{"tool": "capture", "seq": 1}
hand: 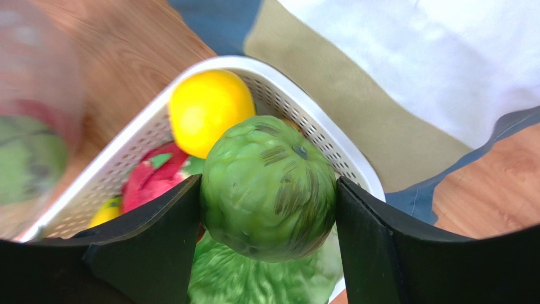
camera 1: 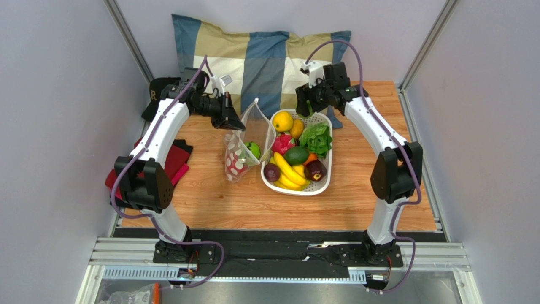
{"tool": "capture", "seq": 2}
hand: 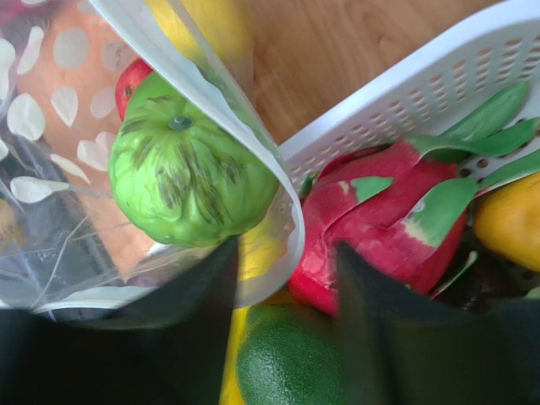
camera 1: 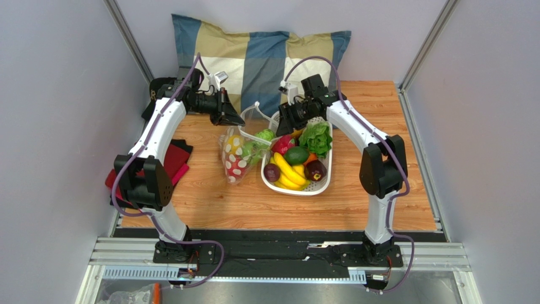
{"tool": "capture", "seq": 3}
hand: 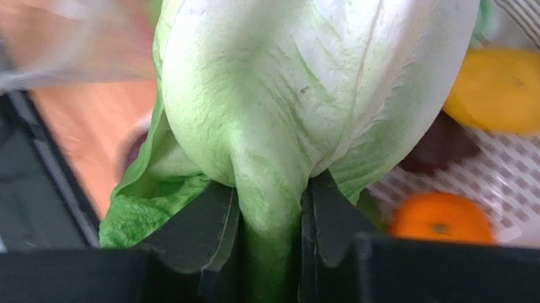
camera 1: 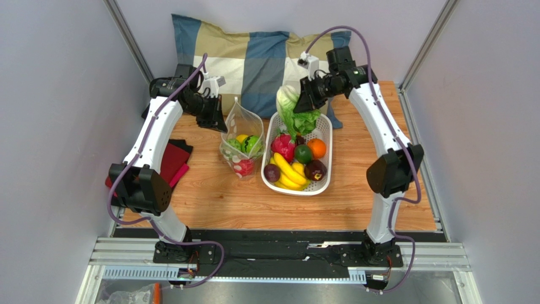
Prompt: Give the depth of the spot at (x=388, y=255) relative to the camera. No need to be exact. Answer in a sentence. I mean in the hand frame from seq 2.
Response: Relative to the camera, the spot at (x=388, y=255) sits at a depth of 17 cm.

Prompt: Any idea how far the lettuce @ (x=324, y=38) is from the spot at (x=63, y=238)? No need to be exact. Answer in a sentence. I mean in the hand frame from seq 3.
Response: The 3D distance between the lettuce @ (x=324, y=38) and the spot at (x=63, y=238) comes to 51 cm.

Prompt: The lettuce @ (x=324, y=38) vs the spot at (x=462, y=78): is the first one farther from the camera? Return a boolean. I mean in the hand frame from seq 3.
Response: False

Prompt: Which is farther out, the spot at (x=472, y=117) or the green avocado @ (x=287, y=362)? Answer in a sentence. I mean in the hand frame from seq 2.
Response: Checking the spot at (x=472, y=117) against the green avocado @ (x=287, y=362), the farther from the camera turns out to be the spot at (x=472, y=117).

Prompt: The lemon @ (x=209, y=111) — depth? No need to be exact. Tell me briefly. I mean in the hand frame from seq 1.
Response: The lemon @ (x=209, y=111) sits 21 cm from the camera.

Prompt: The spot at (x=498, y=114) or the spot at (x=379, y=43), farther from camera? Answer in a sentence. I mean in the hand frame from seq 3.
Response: Of the spot at (x=498, y=114) and the spot at (x=379, y=43), the more remote from the camera is the spot at (x=498, y=114).

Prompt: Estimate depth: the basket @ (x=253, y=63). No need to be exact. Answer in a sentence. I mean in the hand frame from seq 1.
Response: Seen from the camera, the basket @ (x=253, y=63) lies at a depth of 24 cm.

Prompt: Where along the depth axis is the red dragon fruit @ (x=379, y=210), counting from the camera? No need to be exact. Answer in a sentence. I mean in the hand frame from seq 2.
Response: The distance from the camera to the red dragon fruit @ (x=379, y=210) is 18 cm.

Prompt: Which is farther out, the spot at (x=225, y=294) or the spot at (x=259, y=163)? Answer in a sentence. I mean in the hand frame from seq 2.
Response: Between the spot at (x=225, y=294) and the spot at (x=259, y=163), the one lying at greater depth is the spot at (x=259, y=163).

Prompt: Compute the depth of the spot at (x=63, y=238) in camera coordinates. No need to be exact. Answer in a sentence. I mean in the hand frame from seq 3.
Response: Along the camera's viewing axis, the spot at (x=63, y=238) is 54 cm out.

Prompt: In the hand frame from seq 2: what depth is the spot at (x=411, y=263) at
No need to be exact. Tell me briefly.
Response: The depth at the spot at (x=411, y=263) is 17 cm.

